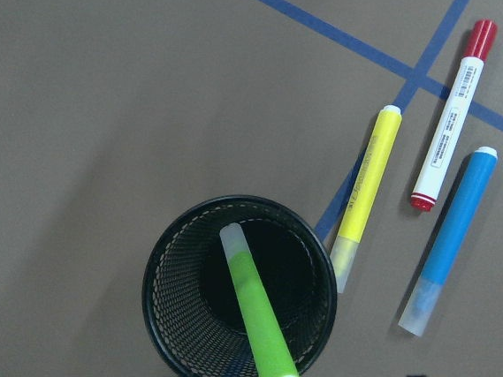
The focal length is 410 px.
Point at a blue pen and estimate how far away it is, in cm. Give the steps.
Location: (422, 301)
Endpoints: (409, 331), (488, 148)
Apparent span = sqrt((488 - 409)^2 + (331 - 148)^2) = 199 px
True span ≈ 13.1 cm
Depth = focal length * true span / apparent span = 410 * 13.1 / 199 = 27.0 cm
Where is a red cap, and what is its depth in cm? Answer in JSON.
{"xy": [483, 33], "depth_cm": 28.6}
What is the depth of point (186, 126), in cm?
30.4
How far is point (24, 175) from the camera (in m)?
0.306
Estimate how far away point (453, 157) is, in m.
0.285
